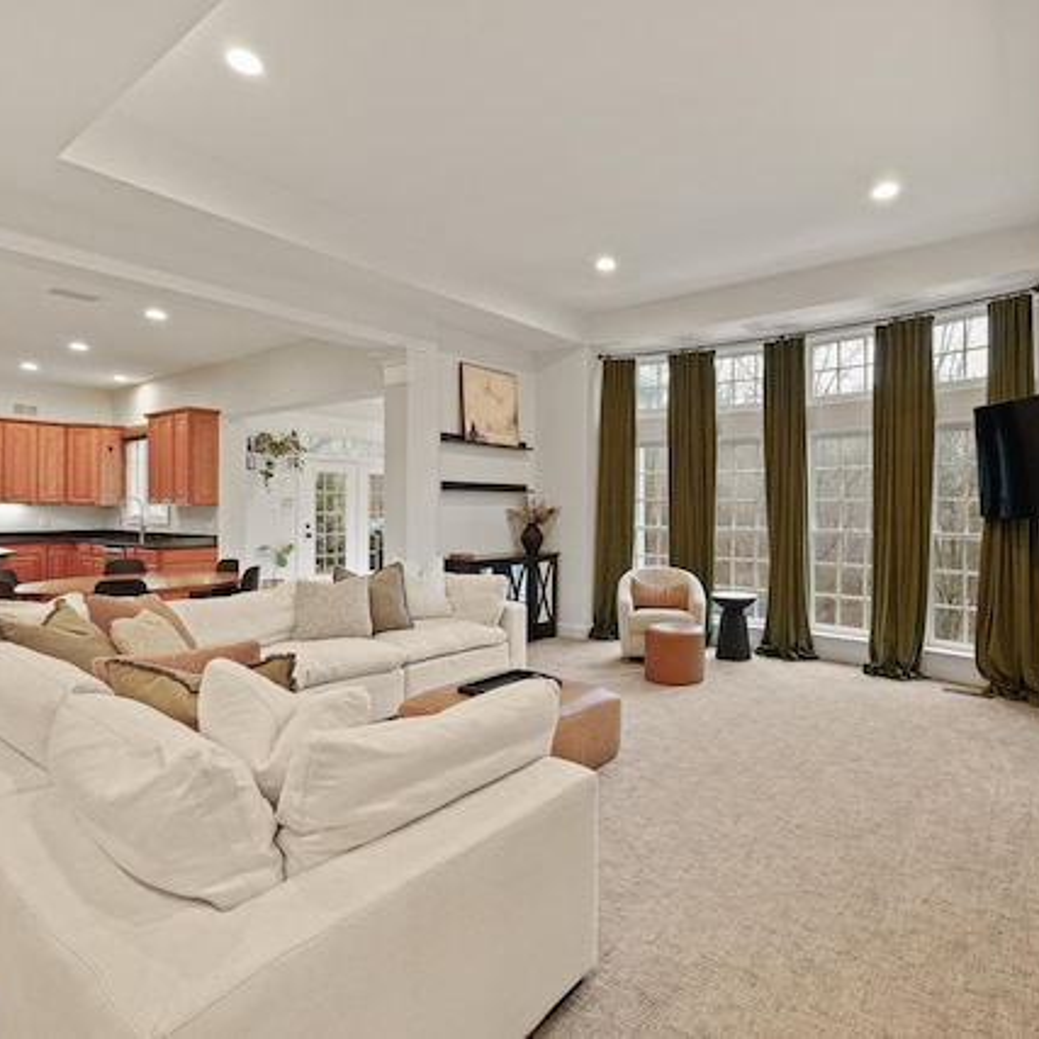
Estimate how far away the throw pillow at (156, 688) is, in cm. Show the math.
Edges: (101, 675), (198, 702)
True size ≈ 26.7 cm
Size in pixels = √((198 - 101)² + (702 - 675)²) = 101 px
Focal length ≈ 690 px
Depth = focal length × true size / size in pixels = 690 × 26.7 / 101 = 182.4 cm
